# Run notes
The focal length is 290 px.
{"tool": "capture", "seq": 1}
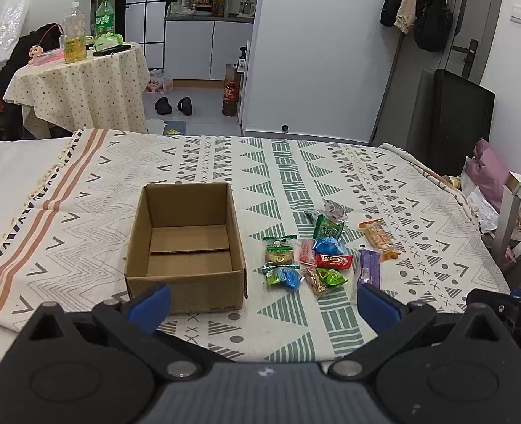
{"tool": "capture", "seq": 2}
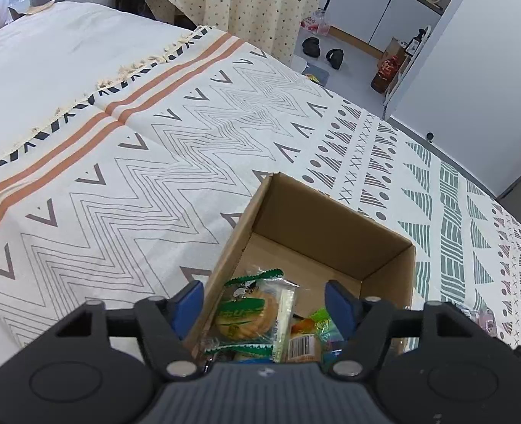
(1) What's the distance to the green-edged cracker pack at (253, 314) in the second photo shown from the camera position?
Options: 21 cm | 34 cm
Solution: 21 cm
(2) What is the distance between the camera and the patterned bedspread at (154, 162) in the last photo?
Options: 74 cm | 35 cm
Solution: 35 cm
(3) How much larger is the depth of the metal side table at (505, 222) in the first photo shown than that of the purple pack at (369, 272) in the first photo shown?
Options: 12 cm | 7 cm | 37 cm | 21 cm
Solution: 7 cm
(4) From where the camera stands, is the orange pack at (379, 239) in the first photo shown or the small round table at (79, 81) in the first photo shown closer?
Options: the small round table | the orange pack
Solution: the orange pack
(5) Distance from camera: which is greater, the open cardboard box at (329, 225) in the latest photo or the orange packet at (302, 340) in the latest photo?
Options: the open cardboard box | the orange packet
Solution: the open cardboard box
